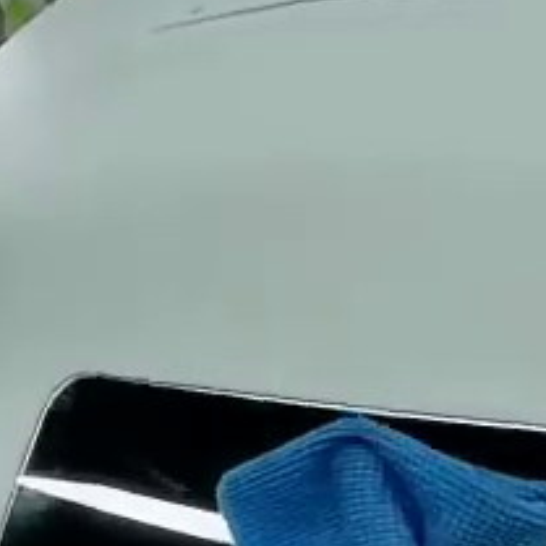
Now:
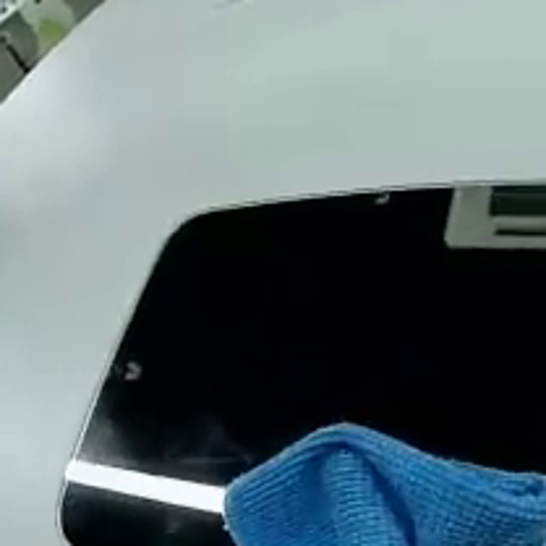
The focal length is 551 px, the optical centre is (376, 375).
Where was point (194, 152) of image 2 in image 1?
[106, 255]
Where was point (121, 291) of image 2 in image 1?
[18, 445]
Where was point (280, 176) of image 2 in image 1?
[199, 321]
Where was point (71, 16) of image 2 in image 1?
out of view
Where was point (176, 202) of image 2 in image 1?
[80, 329]
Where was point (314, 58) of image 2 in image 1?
[258, 134]
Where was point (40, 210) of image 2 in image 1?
out of view
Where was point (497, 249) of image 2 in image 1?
hidden
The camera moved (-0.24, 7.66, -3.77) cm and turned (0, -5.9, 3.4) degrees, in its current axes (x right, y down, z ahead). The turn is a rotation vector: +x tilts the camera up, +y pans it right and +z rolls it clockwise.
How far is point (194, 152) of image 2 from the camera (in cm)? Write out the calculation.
In image 1: (106, 255)
Lens distortion: too large to triangulate
Depth ≈ 28.2 cm
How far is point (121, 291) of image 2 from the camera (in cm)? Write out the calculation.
In image 1: (18, 445)
Lens distortion: too large to triangulate
Depth ≈ 24.0 cm
